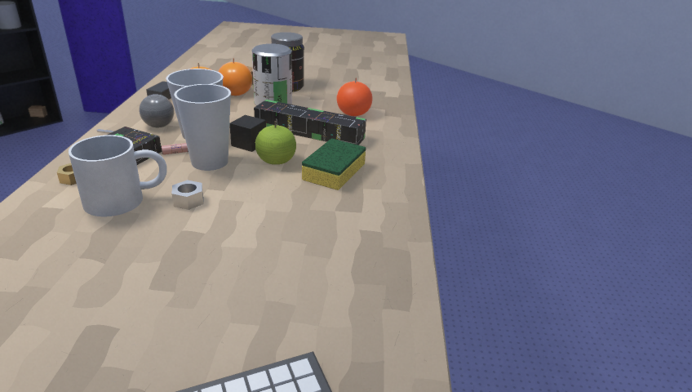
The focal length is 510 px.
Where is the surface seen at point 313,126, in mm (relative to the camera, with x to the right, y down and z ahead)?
(-55, -117, 862)

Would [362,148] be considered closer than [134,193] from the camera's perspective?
No

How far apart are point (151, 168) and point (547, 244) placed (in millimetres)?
1484

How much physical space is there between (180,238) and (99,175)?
12.5 cm

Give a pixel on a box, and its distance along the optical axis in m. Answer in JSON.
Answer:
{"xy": [312, 122], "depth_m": 0.858}

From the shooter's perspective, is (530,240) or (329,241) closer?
(329,241)

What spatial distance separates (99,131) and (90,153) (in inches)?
8.33

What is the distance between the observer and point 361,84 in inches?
37.14

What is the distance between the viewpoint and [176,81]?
83.7 cm

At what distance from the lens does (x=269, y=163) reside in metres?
0.78

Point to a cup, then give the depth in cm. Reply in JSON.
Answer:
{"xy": [206, 123], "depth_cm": 71.5}

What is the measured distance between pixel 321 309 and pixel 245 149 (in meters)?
0.38

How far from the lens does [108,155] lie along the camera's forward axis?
67.9 cm

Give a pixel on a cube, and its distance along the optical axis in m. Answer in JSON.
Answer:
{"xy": [246, 131], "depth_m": 0.807}

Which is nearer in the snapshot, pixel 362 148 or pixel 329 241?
pixel 329 241

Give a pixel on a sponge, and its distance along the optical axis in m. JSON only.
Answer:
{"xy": [333, 163], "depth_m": 0.735}

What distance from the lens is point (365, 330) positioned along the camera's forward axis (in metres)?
0.50

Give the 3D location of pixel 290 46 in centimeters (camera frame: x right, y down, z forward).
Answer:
(-11.0, -29.8, 101.3)

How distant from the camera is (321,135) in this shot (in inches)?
34.06

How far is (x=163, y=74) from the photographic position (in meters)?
1.12

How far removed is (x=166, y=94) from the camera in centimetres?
98.3
